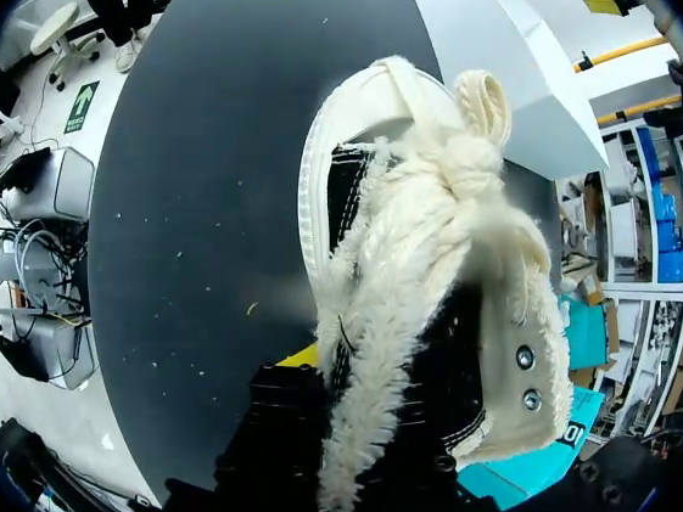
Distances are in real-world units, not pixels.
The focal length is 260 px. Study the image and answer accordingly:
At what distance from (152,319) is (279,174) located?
15.4cm

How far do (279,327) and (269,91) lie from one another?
0.202 m

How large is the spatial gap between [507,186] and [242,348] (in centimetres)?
36.6

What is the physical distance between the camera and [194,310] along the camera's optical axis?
0.168 metres

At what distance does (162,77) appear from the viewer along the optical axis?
5.96 inches

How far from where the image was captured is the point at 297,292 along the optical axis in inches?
7.72

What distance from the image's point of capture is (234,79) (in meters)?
0.177

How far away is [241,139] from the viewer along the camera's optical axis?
182 mm

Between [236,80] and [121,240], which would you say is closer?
[121,240]

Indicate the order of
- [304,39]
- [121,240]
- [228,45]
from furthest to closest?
[304,39] > [228,45] > [121,240]

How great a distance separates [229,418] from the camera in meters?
0.172

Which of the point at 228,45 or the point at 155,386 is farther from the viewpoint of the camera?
the point at 228,45

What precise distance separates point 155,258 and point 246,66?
18.9cm

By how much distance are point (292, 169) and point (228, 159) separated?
5.3cm

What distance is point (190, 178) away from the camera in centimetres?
16.8

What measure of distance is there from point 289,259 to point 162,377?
0.149 m

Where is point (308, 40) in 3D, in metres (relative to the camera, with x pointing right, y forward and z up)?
(-0.035, 0.200, 0.228)

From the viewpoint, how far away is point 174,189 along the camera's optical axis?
16.3 cm

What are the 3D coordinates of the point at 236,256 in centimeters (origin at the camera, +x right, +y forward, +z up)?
(-7.8, 18.1, 0.0)

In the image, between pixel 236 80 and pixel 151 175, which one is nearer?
pixel 151 175

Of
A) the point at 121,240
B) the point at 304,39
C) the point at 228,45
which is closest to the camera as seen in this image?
the point at 121,240

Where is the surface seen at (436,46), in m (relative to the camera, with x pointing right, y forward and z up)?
(0.139, 0.260, 0.301)

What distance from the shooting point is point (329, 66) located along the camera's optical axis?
208mm
